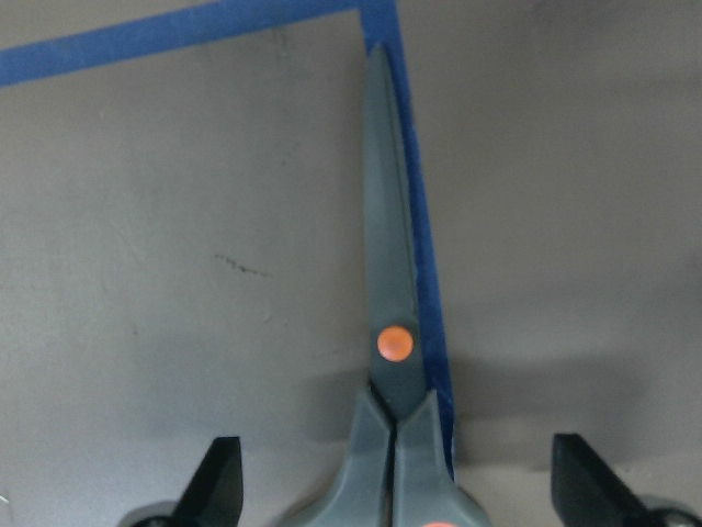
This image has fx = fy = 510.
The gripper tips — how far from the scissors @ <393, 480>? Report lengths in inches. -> 0.4 inches away.
